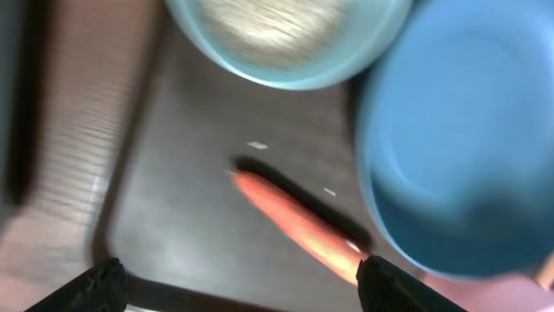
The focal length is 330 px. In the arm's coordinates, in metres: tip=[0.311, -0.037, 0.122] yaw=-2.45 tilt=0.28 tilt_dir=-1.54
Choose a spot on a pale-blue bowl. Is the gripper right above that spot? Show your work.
Pale-blue bowl: pixel (378, 7)
Spot straight below the gripper: (204, 162)
Gap right in the image: about 0.089 m
Gap up in the image: about 0.092 m
Image right, in the arm's axes = (cos(yaw), sin(yaw)) = (cos(-2.45), sin(-2.45)) = (-0.770, -0.638)
Image up, in the arm's axes = (-sin(yaw), cos(yaw)) = (0.638, -0.770)
Move = gap right * image right + gap up * image up = 0.089 * (-0.770, -0.638) + 0.092 * (0.638, -0.770) = (-0.010, -0.128) m
Goal = tip + move = (0.311, -0.037) + (-0.010, -0.128) = (0.301, -0.165) m
Distance to move = sqrt((-0.010)^2 + (-0.128)^2) = 0.128 m
Lined up (within 0.02 m)? 0.128 >= 0.02, so no
